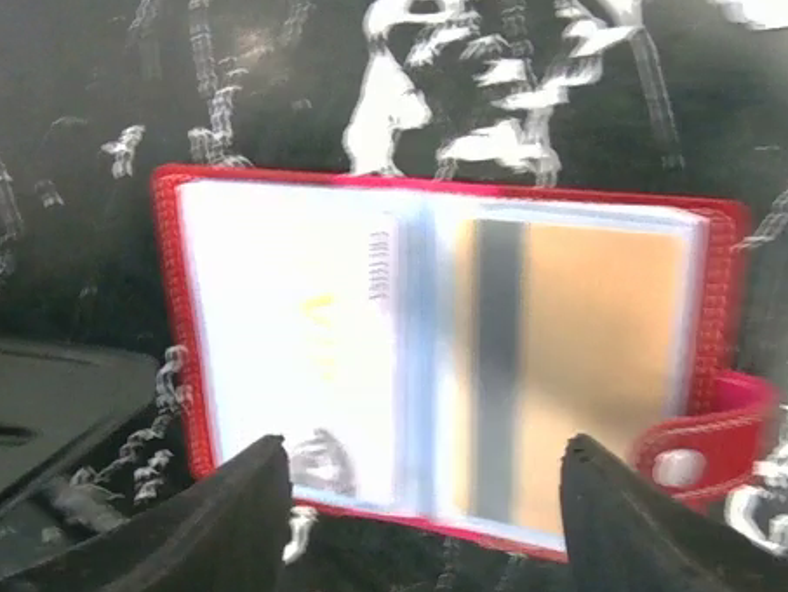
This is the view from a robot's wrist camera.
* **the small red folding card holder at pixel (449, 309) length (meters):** 0.167
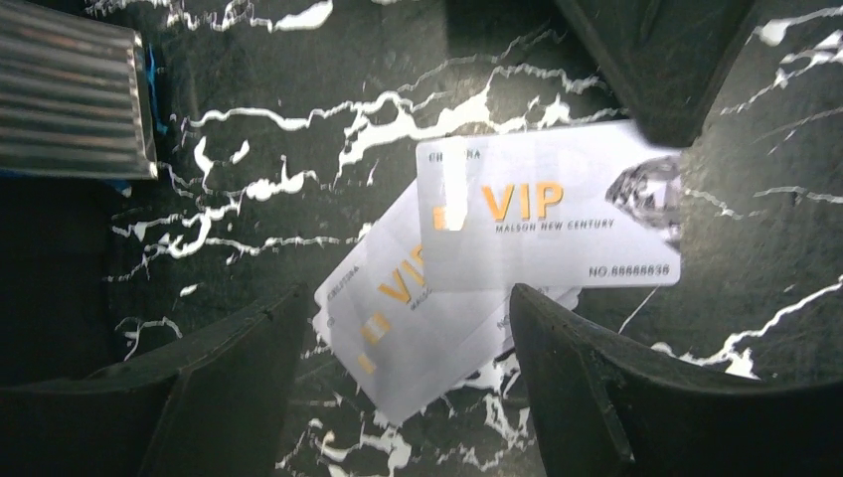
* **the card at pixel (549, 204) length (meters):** 0.086
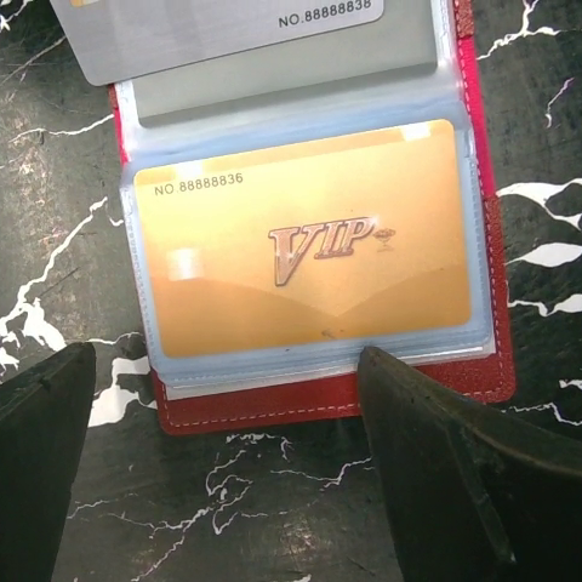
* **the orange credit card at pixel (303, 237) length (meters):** 0.087
